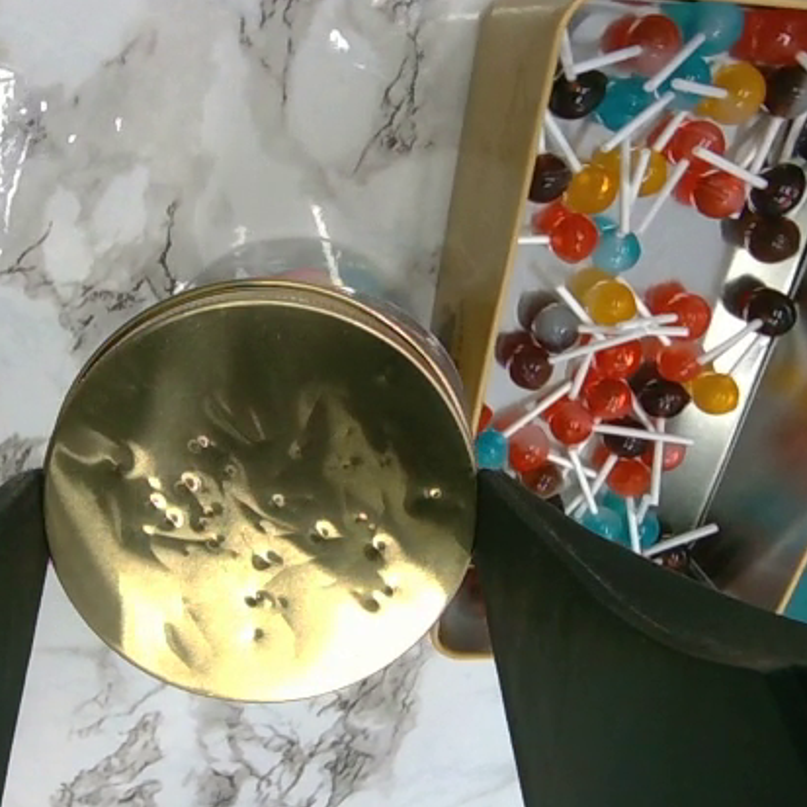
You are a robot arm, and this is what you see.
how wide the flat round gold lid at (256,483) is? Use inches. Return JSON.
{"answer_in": 3.0}
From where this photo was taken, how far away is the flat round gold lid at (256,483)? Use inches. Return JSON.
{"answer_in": 5.4}
